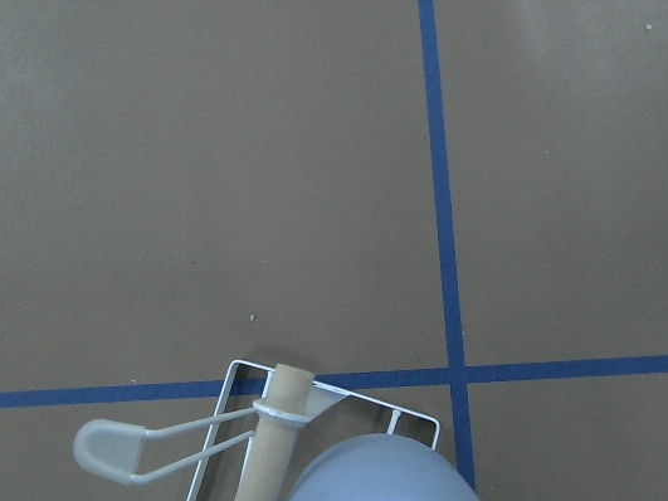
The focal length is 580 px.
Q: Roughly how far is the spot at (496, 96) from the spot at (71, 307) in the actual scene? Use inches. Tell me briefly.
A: Just about 12.4 inches.
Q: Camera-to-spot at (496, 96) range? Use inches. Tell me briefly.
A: Its depth is about 15.1 inches.
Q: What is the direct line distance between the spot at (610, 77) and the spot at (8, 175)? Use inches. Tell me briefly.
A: Somewhere around 16.3 inches.
